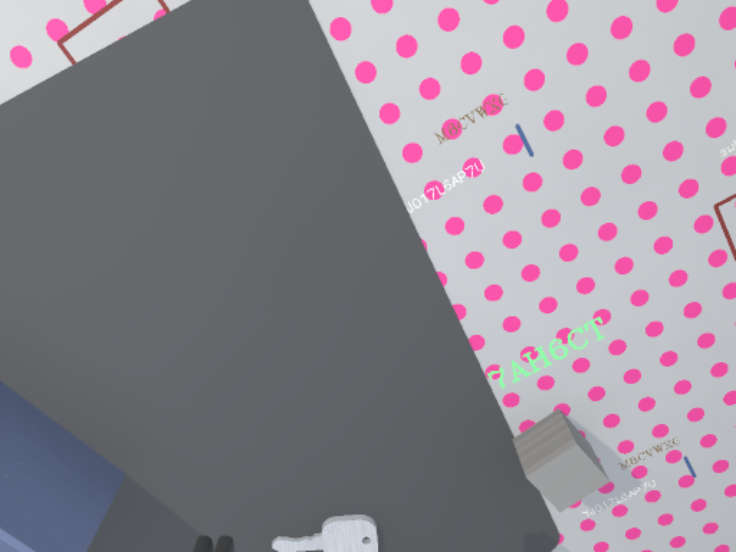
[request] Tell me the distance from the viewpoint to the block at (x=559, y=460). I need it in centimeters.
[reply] Approximately 23.0 cm.
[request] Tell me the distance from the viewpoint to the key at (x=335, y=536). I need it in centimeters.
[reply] Approximately 26.8 cm.
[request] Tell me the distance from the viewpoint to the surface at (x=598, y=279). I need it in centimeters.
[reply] Approximately 22.7 cm.
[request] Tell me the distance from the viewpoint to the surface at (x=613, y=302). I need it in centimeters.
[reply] Approximately 23.1 cm.
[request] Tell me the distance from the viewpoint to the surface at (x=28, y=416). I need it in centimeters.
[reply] Approximately 23.9 cm.
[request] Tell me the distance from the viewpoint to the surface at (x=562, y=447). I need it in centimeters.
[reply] Approximately 23.0 cm.
